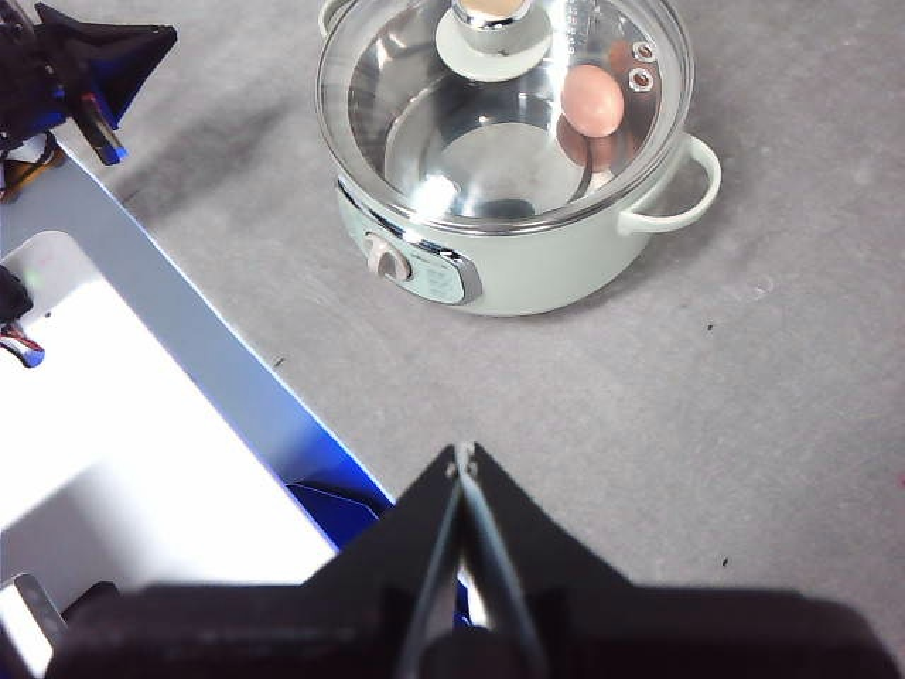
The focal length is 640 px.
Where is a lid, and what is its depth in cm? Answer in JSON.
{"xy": [502, 106], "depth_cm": 52.6}
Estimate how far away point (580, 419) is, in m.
0.460
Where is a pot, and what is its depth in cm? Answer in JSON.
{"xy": [538, 260], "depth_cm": 39.5}
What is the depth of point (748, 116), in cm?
54.3
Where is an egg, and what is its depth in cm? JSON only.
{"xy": [594, 99], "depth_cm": 45.4}
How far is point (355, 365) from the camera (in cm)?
49.1
